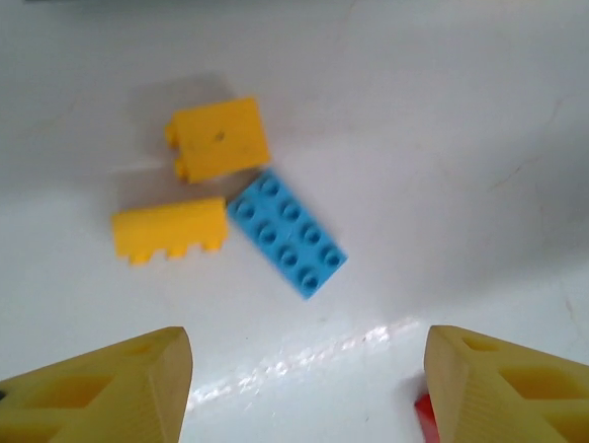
Q: In a straight line, how far is the yellow brick at (169, 227) from the fingertips?
Options: 0.070 meters | 0.035 meters | 0.049 meters | 0.100 meters
A: 0.100 meters
Q: From fingertips to the yellow lego at (221, 139), what's the distance?
Options: 0.332 meters | 0.573 meters | 0.111 meters | 0.192 meters
A: 0.111 meters
